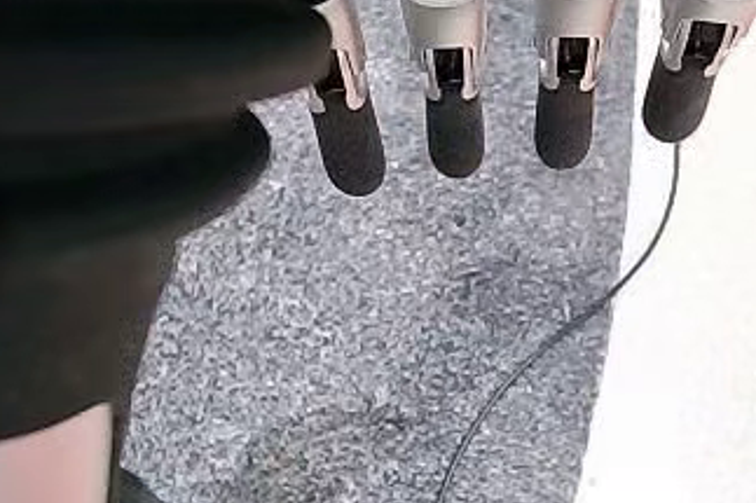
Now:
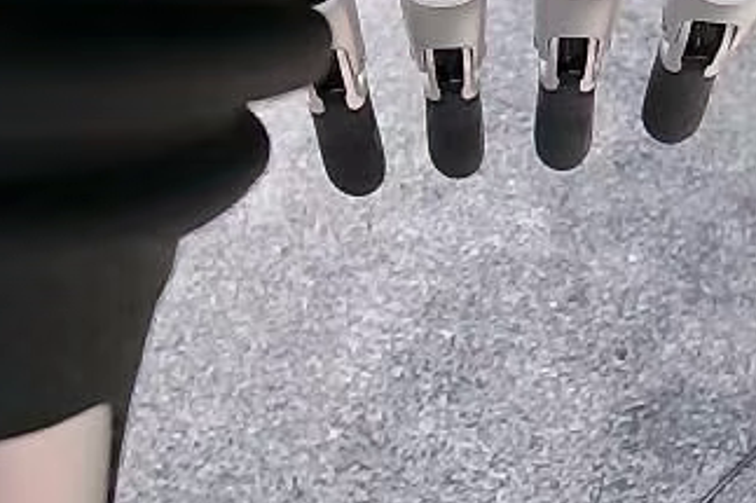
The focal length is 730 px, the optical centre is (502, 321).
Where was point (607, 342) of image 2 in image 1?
[446, 208]
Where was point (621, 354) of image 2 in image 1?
[459, 221]
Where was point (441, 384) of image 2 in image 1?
[266, 238]
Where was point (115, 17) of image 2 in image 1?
on the gripper
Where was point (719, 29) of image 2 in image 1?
on the gripper
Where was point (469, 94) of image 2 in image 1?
on the gripper
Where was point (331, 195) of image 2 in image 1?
hidden
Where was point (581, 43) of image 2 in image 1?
on the gripper
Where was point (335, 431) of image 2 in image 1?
hidden
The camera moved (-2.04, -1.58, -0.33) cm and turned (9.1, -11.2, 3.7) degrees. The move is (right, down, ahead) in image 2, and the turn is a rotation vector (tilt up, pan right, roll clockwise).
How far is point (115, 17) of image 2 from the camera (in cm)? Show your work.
Same point in image 1: it moves with the camera, so can't triangulate
Depth ≈ 4.5 cm
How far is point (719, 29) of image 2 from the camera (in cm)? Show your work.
Same point in image 1: it moves with the camera, so can't triangulate
Depth ≈ 16.0 cm
